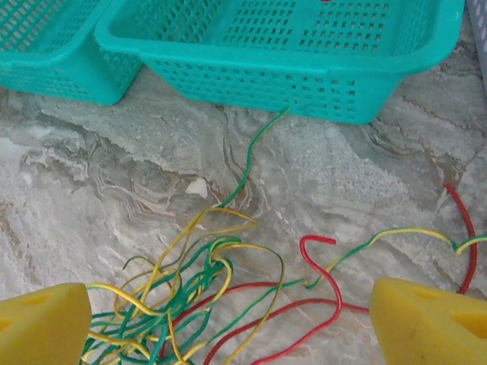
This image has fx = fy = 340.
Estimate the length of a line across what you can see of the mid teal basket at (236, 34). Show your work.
Real size: about 24.1 cm
Opposite edges: (100, 43), (454, 43)
Size in the image = 454 - 100 = 354 px
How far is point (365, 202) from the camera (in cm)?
25.6
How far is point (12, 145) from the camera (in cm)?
39.6
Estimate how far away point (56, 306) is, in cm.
7.9
